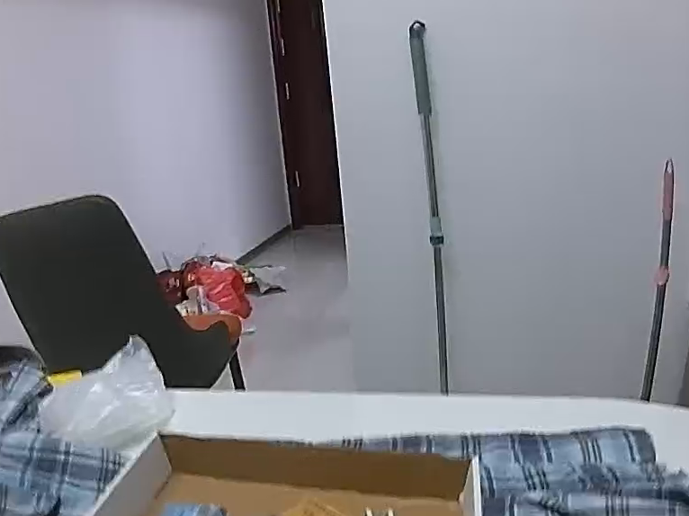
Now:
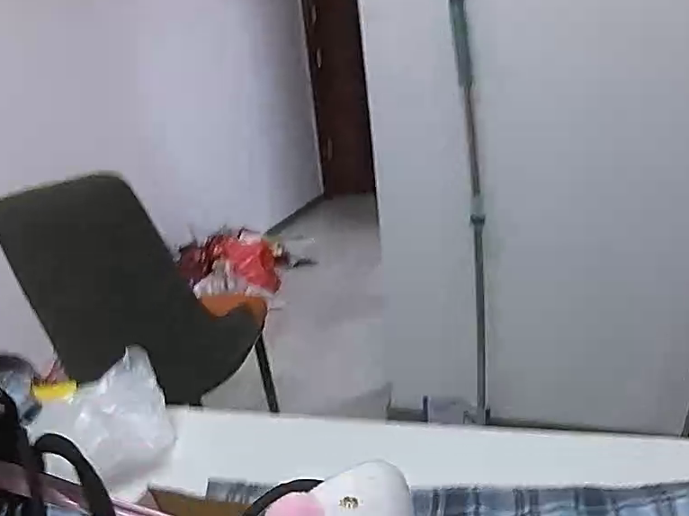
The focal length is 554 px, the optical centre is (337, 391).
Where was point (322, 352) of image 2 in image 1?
[293, 373]
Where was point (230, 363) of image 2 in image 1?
[210, 373]
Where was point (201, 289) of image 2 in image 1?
[178, 309]
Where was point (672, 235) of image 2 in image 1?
[620, 248]
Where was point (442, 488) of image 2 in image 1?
[399, 436]
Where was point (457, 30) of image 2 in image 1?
[417, 63]
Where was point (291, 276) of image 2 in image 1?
[262, 302]
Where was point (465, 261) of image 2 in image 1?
[426, 278]
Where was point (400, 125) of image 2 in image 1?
[365, 153]
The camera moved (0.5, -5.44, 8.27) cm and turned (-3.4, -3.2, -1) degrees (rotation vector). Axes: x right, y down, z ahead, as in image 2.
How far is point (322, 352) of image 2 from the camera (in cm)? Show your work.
Match in image 1: (293, 373)
Lens distortion: small
With the camera's turn undone = (293, 373) rotated by (3.4, 3.2, 1) degrees = (325, 340)
Parallax in y = 340 - 352 = -12 px
Pixels from centre = 340 - 391 = -51 px
Depth = (focal length * move down - pixels from centre * move ahead) / parallax = (554 * (-5.44) - (-51) * 8.27) / (-12) = (-3013.76 - (-421.77)) / (-12) = -2591.99 / (-12) = 216.0 cm
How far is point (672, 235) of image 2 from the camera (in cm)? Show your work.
Match in image 1: (620, 248)
Lens distortion: too large to triangulate
Depth by eye: about 105.7 cm
